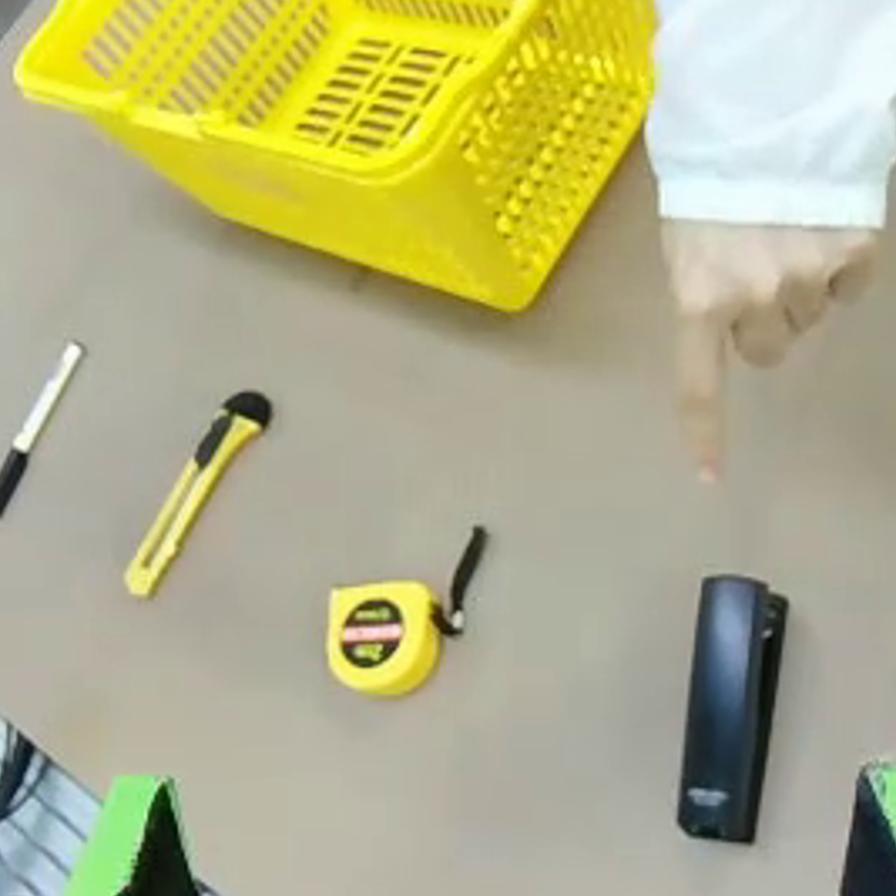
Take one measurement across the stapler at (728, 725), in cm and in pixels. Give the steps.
Real span ≈ 11.7 cm
Edges: (714, 842), (747, 578)
Span in pixels = √((747 − 714)² + (842 − 578)²) = 266 px
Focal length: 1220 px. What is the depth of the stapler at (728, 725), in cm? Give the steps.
Depth = focal length × real span ÷ span in pixels = 1220 × 11.7 ÷ 266 = 53.7 cm
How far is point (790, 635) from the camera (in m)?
0.562
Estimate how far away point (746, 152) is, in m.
0.425
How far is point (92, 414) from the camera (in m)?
0.811
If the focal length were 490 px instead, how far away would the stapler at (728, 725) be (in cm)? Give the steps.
Depth = focal length × real span ÷ span in pixels = 490 × 11.7 ÷ 266 = 21.6 cm
